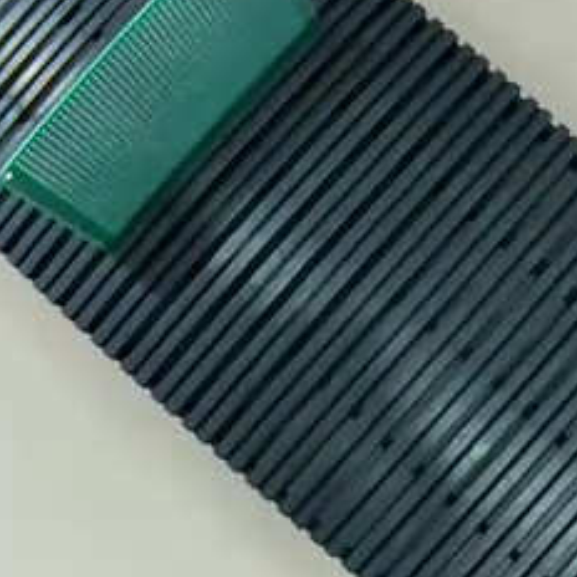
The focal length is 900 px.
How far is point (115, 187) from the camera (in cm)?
30.3
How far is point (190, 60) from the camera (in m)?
0.29
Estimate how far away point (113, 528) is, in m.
0.34
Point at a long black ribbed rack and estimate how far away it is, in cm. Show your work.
Location: (401, 299)
Opposite edges: (255, 483), (566, 131)
Apparent size = √((566 − 255)² + (483 − 131)²) = 470 px
True size ≈ 17.6 cm
Depth = focal length × true size ÷ apparent size = 900 × 17.6 ÷ 470 = 33.7 cm
